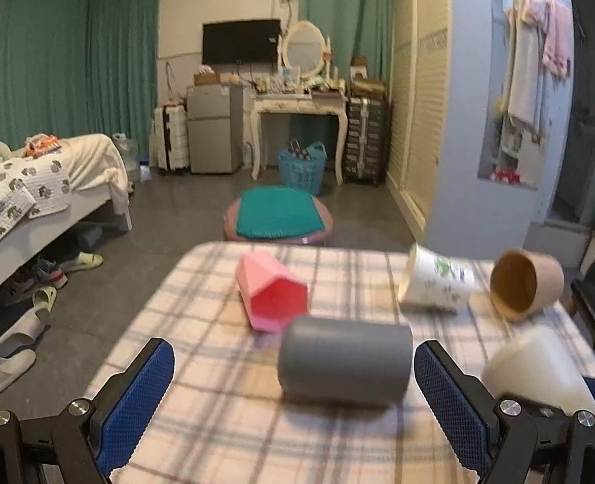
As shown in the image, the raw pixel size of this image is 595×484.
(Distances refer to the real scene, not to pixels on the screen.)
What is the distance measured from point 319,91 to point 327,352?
2.359 metres

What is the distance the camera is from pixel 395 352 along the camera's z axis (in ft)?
0.696

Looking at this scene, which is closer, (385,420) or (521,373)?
(521,373)

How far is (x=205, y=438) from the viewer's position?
204 millimetres

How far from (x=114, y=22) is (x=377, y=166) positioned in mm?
3197

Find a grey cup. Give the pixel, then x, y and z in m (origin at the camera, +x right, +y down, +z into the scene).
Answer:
(345, 359), at (0.035, 0.086, 0.215)

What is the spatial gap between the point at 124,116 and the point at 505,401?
371.6cm

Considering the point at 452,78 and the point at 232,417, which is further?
the point at 452,78

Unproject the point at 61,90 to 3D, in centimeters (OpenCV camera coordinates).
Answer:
(-241.2, -160.4, 223.9)

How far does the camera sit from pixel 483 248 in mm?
1417

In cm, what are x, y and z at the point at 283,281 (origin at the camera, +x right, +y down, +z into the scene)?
(-1.4, 3.8, 29.9)

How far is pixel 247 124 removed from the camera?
2681 millimetres

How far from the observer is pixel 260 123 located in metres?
2.577

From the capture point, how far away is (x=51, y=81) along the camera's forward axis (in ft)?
6.793

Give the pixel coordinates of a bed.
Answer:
(1, 213)

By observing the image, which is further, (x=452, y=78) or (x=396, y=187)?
(x=396, y=187)

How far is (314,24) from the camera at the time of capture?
2252 mm

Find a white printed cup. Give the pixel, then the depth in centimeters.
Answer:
(436,283), 32.4 centimeters

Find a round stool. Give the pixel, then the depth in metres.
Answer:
[279,217], 0.691 metres

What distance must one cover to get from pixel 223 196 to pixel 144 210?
0.573 meters

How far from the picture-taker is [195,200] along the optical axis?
2.106 metres

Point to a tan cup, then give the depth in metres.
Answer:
(525, 280), 0.361 metres

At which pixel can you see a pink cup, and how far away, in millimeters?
(269, 288), 297 millimeters
